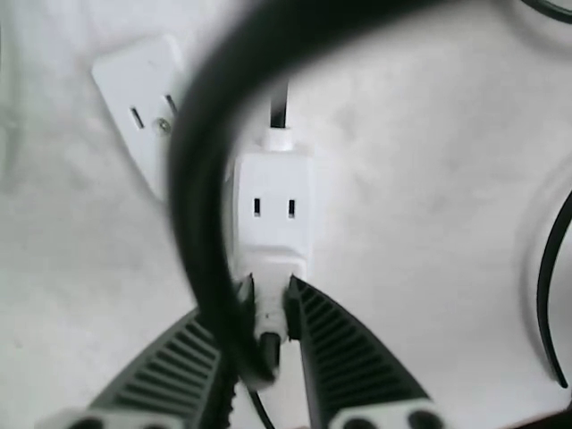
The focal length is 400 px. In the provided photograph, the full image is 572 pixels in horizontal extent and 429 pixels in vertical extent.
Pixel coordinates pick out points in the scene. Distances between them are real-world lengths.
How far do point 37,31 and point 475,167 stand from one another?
167mm

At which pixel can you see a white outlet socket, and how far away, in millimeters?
(273, 210), 143 millimeters

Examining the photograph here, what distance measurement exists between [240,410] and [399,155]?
14.8 cm

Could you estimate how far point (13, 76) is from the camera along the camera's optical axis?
148 millimetres

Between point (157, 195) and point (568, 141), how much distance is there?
0.158 meters

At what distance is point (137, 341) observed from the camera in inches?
7.58

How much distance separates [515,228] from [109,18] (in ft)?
0.562

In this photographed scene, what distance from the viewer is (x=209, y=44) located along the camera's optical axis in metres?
0.138

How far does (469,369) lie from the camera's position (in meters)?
0.191

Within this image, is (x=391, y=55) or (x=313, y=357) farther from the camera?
(x=391, y=55)

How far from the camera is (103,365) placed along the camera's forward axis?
19.9 centimetres

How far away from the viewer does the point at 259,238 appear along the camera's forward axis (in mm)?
145

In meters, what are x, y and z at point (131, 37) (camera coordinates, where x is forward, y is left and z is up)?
(0.142, 0.054, 0.063)

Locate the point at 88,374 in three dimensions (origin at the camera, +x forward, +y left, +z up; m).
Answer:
(0.201, 0.098, -0.078)

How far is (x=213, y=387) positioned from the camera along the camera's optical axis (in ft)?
0.291

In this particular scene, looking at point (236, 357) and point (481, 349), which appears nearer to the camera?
point (236, 357)

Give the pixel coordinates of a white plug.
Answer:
[270,313]

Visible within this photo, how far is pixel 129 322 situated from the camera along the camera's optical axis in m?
0.188
